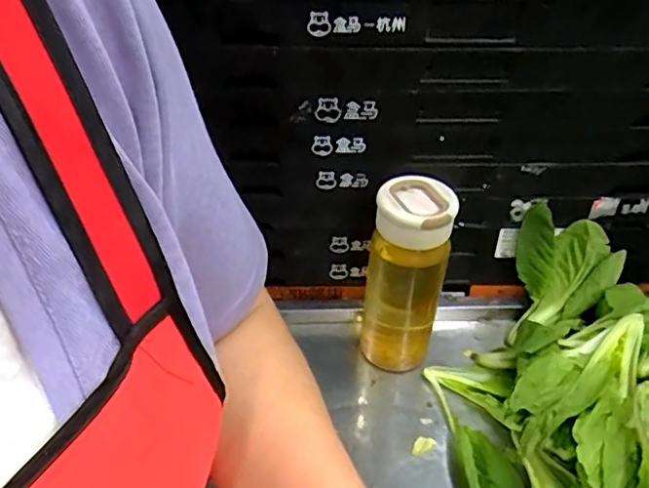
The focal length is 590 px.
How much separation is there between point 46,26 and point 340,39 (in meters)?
0.345

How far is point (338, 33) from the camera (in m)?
0.508

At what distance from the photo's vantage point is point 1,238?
191mm

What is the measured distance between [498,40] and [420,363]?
0.325 metres

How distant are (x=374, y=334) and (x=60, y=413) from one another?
1.450 ft

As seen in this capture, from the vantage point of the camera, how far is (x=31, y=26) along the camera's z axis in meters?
0.200

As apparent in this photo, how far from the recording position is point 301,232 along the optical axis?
0.616m

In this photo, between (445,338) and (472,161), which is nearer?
(472,161)

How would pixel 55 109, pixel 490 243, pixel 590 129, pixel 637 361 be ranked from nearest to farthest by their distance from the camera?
pixel 55 109 < pixel 637 361 < pixel 590 129 < pixel 490 243

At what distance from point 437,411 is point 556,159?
0.905ft

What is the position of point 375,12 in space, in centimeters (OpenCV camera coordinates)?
(4.3, -19.5, 49.3)

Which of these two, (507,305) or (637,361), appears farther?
(507,305)

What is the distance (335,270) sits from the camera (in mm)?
653

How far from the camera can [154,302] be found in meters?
0.232

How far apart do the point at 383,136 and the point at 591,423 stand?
0.303 meters

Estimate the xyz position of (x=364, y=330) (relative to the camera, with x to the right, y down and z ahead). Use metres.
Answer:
(0.043, 0.092, 0.628)

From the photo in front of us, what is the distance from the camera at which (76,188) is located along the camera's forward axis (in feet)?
0.687

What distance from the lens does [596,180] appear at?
59.8 centimetres

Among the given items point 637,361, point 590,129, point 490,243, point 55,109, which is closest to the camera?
point 55,109

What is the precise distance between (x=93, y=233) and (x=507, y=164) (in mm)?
458

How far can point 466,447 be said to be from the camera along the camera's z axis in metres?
0.523

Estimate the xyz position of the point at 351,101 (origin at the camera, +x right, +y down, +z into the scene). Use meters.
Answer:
(0.025, -0.131, 0.537)

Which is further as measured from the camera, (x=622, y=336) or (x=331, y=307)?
(x=331, y=307)
